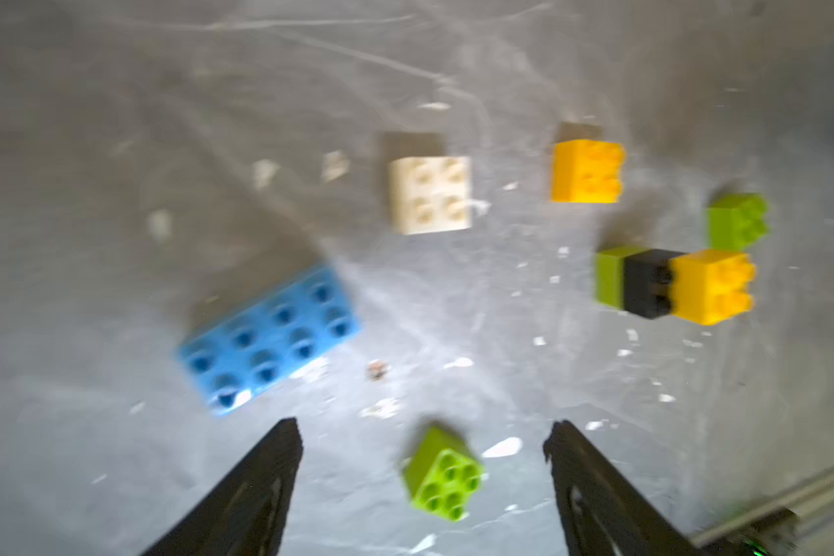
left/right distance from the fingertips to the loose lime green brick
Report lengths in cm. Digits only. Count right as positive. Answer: +1.3
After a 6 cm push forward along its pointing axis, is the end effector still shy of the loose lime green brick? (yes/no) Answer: no
